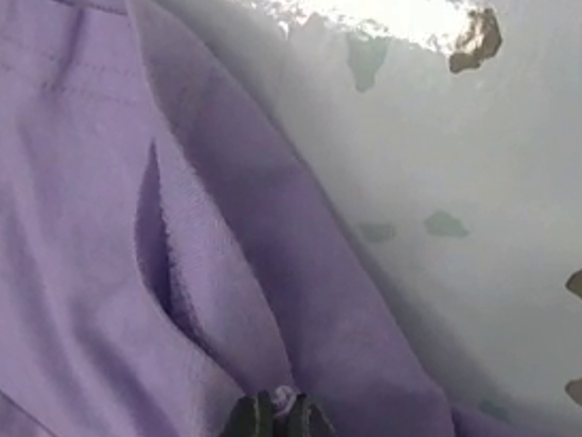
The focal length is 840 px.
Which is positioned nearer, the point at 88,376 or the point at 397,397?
the point at 397,397

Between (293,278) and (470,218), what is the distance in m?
0.038

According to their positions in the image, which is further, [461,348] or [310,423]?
[461,348]

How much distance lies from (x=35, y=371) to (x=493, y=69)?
13.0 cm

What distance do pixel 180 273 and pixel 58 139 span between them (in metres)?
0.055

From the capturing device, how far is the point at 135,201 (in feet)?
0.625

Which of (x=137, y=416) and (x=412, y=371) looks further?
(x=137, y=416)

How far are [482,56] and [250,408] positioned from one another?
0.263 feet

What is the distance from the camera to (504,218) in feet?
0.537

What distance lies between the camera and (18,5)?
0.199 meters

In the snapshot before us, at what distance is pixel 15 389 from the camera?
21.5 cm

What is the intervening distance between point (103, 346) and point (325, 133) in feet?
0.241

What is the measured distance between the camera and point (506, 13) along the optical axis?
0.160 m

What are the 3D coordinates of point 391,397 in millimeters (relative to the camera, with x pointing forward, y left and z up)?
(166, -20, -36)

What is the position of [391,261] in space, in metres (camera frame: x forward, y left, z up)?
(0.175, -0.021, -0.009)

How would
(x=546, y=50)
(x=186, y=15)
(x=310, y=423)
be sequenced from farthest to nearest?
(x=186, y=15) → (x=546, y=50) → (x=310, y=423)

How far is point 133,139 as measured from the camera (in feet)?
0.631

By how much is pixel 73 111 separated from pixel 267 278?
6.4cm

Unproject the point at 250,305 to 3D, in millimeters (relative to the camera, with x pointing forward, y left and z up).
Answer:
(162, 8, -17)

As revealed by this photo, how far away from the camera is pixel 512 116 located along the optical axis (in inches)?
6.35

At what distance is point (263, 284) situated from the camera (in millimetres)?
173

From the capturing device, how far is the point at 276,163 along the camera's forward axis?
0.179 meters

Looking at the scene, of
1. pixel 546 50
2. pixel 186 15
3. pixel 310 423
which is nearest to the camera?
pixel 310 423
